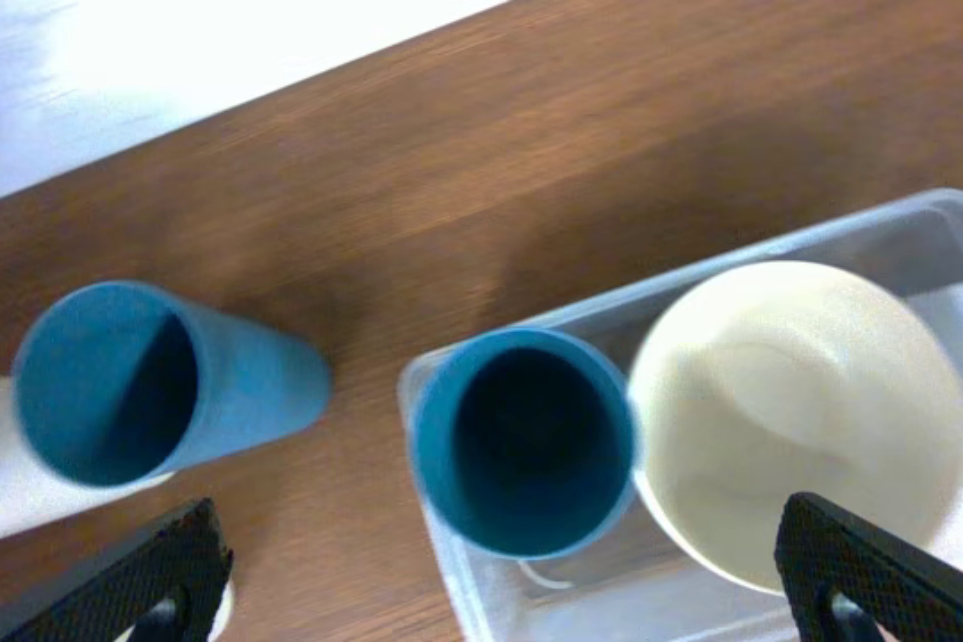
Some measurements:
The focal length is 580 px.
Imagine someone sliding the container @ x=626, y=589 over to the blue cup @ x=159, y=384. Right or left, in the image?
=> Left
Against the blue cup @ x=159, y=384, is the container @ x=626, y=589 down or up in the picture?
=> Down
Would the fingertips overshoot the level of the container @ x=626, y=589 were the gripper moved 10 centimetres forward along its axis?
=> No
